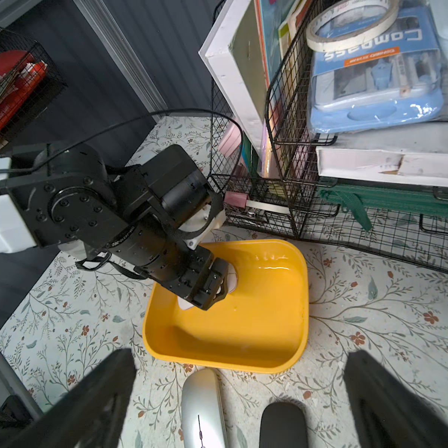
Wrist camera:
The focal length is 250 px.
- how far ahead along the gripper direction is the shallow mustard-yellow plastic storage box at <248, 335>
Measure in meters. A rough figure will do. Number only.
= 0.20
- If the hand keeps moving straight where it points, how far until the fingertips are level with the mouse at <201, 405>? Measure in meters. A rough figure will do. Number only.
= 0.14
- To grab the mouse at <201, 405>, do I steer left or right?
= left
